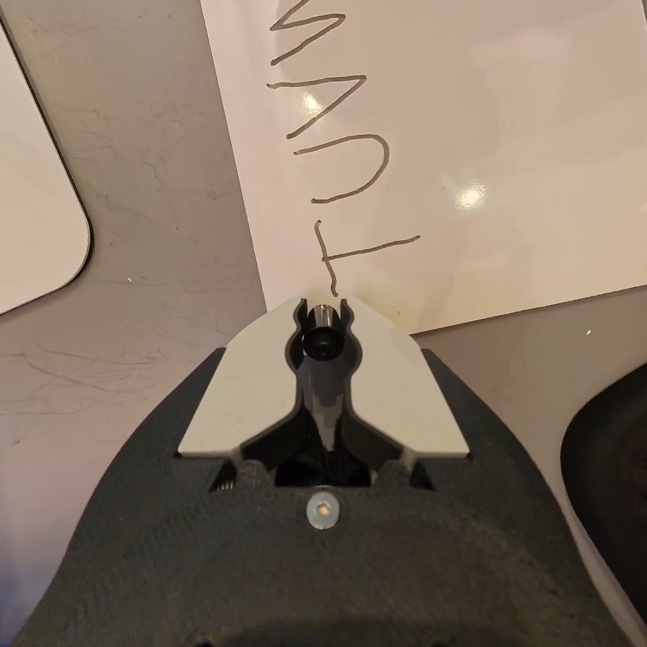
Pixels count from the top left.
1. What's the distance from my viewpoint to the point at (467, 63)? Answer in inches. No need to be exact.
6 in.
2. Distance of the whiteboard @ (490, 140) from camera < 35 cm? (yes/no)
Yes.
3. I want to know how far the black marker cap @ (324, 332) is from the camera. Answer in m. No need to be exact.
0.11 m.
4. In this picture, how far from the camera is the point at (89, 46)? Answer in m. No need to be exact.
0.15 m.
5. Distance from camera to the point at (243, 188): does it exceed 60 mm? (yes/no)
Yes.
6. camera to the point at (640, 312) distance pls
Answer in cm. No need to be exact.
15 cm.
